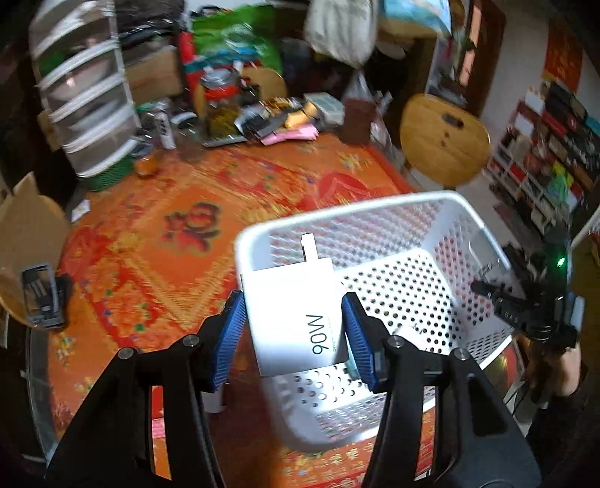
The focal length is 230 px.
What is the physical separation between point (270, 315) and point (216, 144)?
0.549 meters

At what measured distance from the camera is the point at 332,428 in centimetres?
14.1

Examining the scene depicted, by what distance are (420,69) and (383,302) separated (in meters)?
2.128

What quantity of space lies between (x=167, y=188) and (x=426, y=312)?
0.559 m

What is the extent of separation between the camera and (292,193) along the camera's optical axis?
0.448 m

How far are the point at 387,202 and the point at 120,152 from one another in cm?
63.8

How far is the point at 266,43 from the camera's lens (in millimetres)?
754

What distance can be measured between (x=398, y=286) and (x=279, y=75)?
947 millimetres

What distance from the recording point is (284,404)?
0.454 ft

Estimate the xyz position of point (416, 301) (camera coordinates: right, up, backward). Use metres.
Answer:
(0.180, -0.096, -0.295)

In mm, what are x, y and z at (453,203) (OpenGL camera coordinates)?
(227, 47, -269)

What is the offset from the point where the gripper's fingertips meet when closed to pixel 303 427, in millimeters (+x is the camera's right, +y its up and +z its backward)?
(9, -112, -3)

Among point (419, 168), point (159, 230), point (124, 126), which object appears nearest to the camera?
point (159, 230)

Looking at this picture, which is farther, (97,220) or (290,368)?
(97,220)

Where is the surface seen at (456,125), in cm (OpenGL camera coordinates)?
(67.7, 45.7, -69.6)

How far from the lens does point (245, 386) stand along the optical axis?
0.242 metres

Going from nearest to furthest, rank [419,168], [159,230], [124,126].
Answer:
[159,230] < [124,126] < [419,168]

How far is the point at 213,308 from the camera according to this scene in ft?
1.003

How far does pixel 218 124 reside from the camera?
52.2cm

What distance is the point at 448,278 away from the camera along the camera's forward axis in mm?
304

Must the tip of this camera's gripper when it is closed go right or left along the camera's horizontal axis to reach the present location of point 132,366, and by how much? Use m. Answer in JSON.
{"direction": "left", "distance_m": 0.053}

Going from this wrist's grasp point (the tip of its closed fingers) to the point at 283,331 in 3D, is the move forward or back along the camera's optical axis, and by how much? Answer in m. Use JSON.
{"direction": "back", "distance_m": 0.028}

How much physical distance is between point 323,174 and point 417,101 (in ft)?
2.195

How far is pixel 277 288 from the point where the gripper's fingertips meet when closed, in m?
0.024

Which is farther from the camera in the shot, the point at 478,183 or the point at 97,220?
the point at 478,183

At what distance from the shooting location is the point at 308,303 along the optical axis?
106 millimetres
